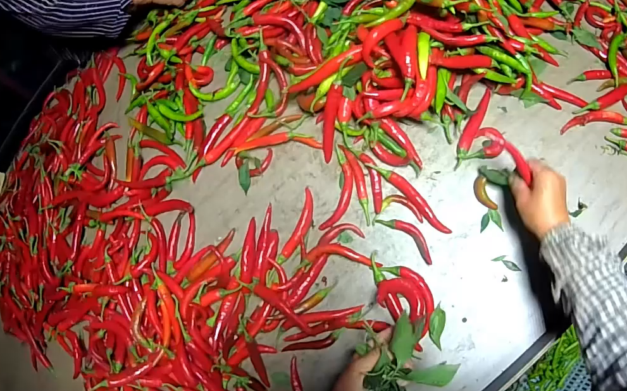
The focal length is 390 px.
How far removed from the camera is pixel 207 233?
661 millimetres

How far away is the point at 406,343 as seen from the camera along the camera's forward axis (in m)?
0.409

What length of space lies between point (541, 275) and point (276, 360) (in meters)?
0.434

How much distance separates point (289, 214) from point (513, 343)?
0.408 metres

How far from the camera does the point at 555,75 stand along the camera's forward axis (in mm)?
559

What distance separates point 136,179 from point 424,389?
629 millimetres

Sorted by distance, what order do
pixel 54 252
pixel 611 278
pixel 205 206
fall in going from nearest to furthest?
1. pixel 611 278
2. pixel 205 206
3. pixel 54 252

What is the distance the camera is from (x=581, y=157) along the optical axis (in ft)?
1.703

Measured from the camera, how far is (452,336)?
525mm

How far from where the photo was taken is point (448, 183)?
57.0 cm

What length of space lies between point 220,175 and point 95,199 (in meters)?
0.317

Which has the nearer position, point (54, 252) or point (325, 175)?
point (325, 175)

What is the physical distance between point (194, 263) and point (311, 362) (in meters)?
0.261

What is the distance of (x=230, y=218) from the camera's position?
652mm

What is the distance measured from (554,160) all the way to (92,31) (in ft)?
2.976

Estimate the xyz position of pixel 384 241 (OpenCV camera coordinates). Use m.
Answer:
(0.107, 0.069, 0.579)

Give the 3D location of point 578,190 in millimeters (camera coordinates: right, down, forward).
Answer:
(409, -16, 507)

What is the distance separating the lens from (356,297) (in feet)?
1.879

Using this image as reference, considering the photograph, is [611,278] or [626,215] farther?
[626,215]

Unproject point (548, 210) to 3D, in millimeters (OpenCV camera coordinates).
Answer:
(283, 15, 412)

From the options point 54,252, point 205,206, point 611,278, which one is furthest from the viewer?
point 54,252

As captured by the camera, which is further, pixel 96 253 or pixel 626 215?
pixel 96 253

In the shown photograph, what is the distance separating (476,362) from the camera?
505 mm
